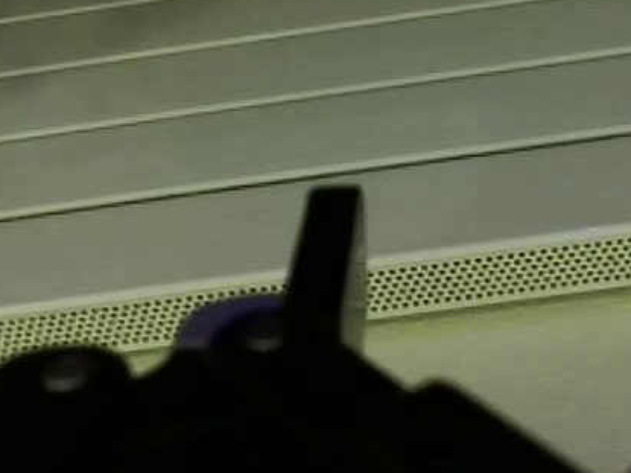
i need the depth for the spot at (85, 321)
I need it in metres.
That's 0.546 metres.
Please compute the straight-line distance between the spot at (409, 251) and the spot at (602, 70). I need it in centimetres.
Best guess: 16.9 centimetres.
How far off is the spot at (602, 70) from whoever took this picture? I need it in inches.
I'd estimate 23.6 inches.
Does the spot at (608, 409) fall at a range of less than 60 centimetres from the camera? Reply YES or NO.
YES
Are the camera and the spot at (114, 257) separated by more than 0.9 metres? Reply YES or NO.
NO
